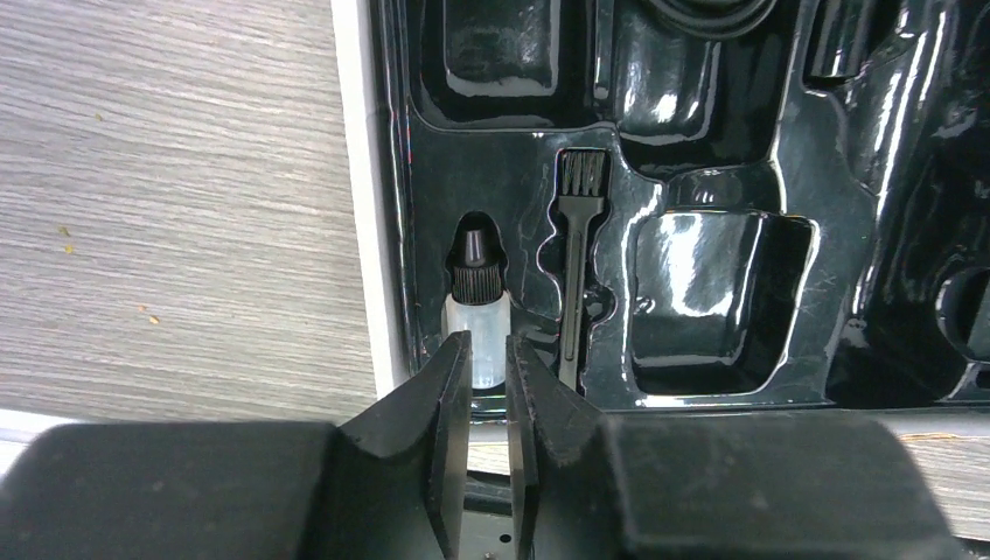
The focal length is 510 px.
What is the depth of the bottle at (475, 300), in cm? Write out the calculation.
Physical size ~ 2.0 cm
Edges: (446, 299), (510, 302)
Size in pixels = sqrt((510 - 446)**2 + (302 - 299)**2) = 64 px
Depth = focal length * physical size / size in pixels = 510 * 2.0 / 64 = 15.9 cm
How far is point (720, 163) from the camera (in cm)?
14.9
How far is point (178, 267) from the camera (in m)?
0.207
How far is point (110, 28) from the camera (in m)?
0.173
